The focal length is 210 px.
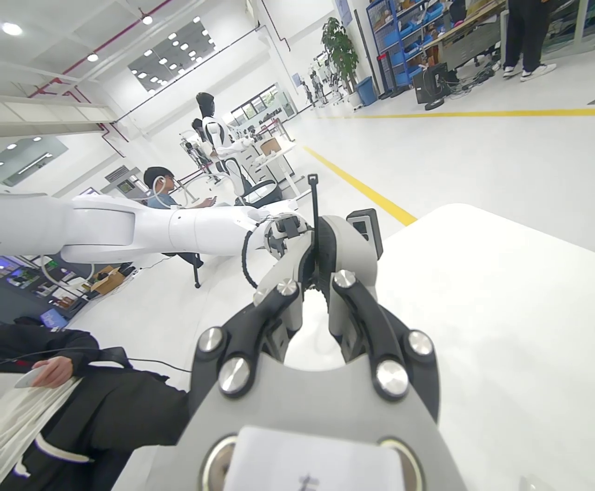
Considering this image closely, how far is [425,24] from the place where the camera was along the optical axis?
3.566 metres

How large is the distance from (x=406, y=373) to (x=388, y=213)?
5.626 feet

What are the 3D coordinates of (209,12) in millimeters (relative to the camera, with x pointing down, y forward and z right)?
(-5099, 4857, -2489)

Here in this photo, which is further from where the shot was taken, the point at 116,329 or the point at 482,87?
the point at 482,87

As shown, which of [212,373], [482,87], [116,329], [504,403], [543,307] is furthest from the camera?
[482,87]

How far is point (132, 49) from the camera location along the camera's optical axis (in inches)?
179.96

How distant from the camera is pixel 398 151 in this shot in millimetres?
2455

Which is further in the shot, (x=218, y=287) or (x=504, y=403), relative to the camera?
(x=218, y=287)

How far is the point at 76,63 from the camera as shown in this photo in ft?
13.706

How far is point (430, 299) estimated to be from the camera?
1.250ft

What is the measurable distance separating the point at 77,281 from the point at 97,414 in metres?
4.791

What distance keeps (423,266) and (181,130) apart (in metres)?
6.983

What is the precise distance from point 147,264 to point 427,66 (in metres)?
5.804

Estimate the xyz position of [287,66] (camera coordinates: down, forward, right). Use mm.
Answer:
(-4243, 5389, -714)

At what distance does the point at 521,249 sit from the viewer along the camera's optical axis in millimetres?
375

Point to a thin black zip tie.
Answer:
(315,209)

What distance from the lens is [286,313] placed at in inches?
3.22

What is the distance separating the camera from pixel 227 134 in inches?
96.22
